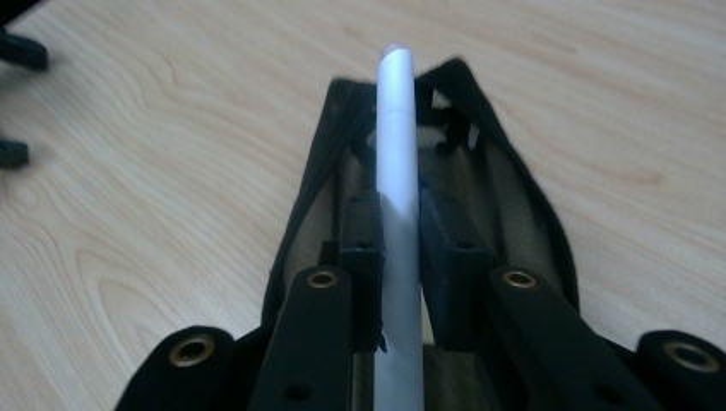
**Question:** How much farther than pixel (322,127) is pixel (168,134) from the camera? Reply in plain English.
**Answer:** 0.098 meters, approximately.

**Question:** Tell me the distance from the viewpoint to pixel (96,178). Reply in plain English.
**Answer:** Roughly 0.239 meters.

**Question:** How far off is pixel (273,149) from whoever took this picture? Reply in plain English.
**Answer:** 0.229 meters, roughly.

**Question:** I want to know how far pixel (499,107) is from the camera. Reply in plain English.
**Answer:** 0.219 meters from the camera.

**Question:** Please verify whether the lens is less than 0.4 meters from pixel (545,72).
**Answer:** yes

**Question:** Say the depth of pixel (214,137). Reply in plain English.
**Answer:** 0.240 meters.

